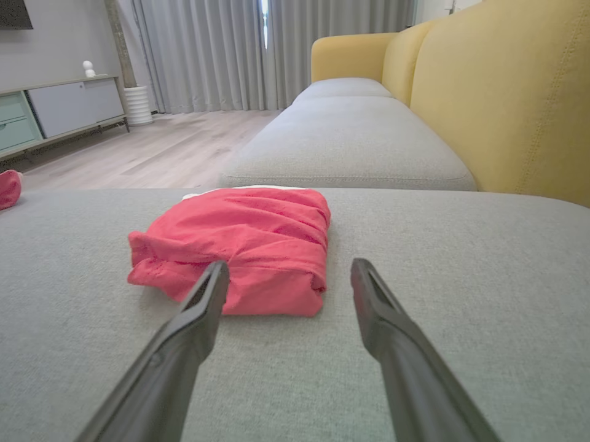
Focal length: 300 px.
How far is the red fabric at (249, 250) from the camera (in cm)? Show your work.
Real size ≈ 15.6 cm
Edges: (131, 249), (326, 252)
Size in the image = √((326 − 131)² + (252 − 249)²) = 195 px
Depth = focal length × real size ÷ size in the image = 300 × 15.6 ÷ 195 = 24.0 cm
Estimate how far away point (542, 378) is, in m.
0.179
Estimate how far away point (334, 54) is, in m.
2.481
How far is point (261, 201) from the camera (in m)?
0.277
